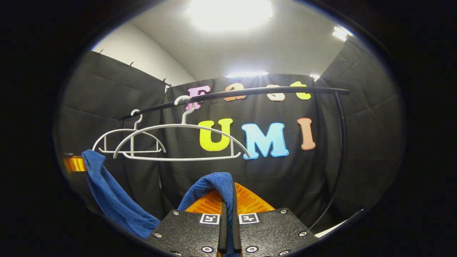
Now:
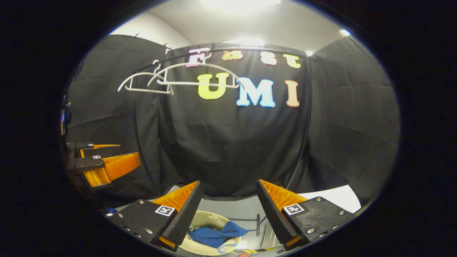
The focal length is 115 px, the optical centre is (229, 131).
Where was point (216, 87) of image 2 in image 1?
[219, 137]
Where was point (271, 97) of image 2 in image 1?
[283, 143]
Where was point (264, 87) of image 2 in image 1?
[274, 132]
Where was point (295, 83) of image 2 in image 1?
[309, 120]
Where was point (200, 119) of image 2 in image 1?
[203, 173]
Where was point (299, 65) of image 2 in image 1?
[309, 95]
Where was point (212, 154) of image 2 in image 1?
hidden
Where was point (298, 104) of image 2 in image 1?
[314, 145]
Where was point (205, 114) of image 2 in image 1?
[208, 168]
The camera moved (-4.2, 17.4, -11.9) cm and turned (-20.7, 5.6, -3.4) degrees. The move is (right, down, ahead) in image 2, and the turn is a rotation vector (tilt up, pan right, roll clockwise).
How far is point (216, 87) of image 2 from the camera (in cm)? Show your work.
In image 1: (219, 137)
Lens distortion: too large to triangulate
Depth: about 98.4 cm
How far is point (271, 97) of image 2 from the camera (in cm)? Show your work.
In image 1: (283, 143)
Lens distortion: too large to triangulate
Depth: about 93.6 cm
